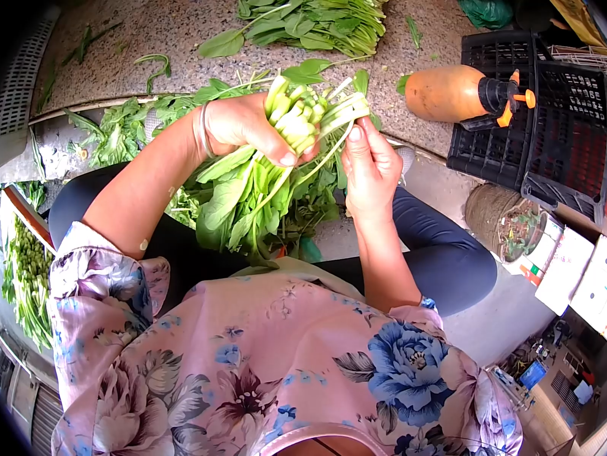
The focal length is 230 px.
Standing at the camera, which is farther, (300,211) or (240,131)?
(300,211)

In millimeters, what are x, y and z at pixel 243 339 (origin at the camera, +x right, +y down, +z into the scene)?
(-47, 85, 162)

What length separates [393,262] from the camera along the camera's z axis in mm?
279

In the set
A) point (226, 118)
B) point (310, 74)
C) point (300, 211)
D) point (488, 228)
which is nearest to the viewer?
point (226, 118)

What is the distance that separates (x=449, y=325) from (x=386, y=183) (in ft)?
5.55

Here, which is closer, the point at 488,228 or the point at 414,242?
the point at 414,242

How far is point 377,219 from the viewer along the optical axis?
0.24 meters

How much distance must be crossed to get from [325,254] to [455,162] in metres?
0.55

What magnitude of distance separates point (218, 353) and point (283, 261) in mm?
231

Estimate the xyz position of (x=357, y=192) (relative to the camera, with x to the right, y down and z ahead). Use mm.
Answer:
(54, -36, 228)

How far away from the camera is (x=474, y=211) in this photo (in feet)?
2.46

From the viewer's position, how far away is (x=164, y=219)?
312 millimetres

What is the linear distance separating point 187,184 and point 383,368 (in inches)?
18.29

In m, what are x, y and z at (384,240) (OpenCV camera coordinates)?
(0.094, 0.014, 0.259)

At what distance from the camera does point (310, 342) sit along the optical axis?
0.17 meters

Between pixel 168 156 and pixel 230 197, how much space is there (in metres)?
0.08

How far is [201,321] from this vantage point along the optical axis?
167mm

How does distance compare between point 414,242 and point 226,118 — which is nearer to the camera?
point 226,118

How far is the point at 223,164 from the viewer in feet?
0.69

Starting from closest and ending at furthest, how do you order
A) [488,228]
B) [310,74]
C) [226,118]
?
[226,118] → [310,74] → [488,228]

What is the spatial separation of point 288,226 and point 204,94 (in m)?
0.35

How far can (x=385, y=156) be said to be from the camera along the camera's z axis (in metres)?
0.22

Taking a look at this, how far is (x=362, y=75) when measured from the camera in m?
0.45
